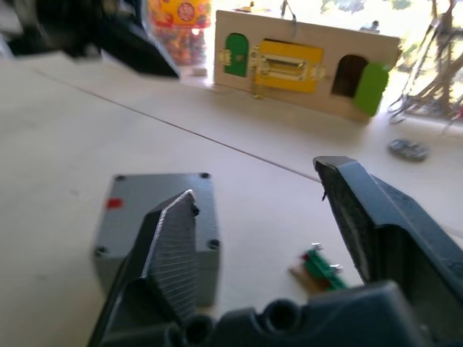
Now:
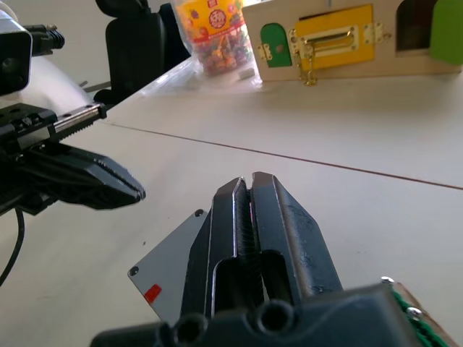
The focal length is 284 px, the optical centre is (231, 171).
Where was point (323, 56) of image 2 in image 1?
[275, 76]
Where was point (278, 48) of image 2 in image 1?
[239, 57]
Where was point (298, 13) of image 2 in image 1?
[264, 33]
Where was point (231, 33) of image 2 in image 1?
[192, 31]
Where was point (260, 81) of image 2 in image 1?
[211, 82]
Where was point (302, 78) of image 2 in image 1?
[251, 90]
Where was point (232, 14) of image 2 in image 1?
[200, 14]
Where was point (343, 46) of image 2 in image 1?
[293, 74]
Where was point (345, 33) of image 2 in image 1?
[297, 64]
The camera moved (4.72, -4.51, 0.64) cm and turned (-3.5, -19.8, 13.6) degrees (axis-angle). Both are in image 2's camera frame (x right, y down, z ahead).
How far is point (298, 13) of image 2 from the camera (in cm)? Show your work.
In image 1: (264, 33)
Lens distortion: small
Without the rotation = (264, 33) rotated by (3.5, 19.8, -13.6) degrees = (332, -19)
Shift in x = 332 - 298 = 34 px
Pixels from centre = 332 - 231 = 101 px
Depth = (focal length × move right - pixels from centre × move ahead) / shift = (284 × 4.72 - 101 × 0.64) / 34 = (1340.48 - 64.64) / 34 = 1275.84 / 34 = 37.5 cm
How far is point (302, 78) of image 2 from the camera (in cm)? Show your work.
In image 1: (251, 90)
Lens distortion: small
Without the rotation = (251, 90) rotated by (3.5, 19.8, -13.6) degrees = (332, 49)
Shift in x = 332 - 302 = 30 px
Pixels from centre = 332 - 231 = 101 px
Depth = (focal length × move right - pixels from centre × move ahead) / shift = (284 × 4.72 - 101 × 0.64) / 30 = (1340.48 - 64.64) / 30 = 1275.84 / 30 = 42.5 cm
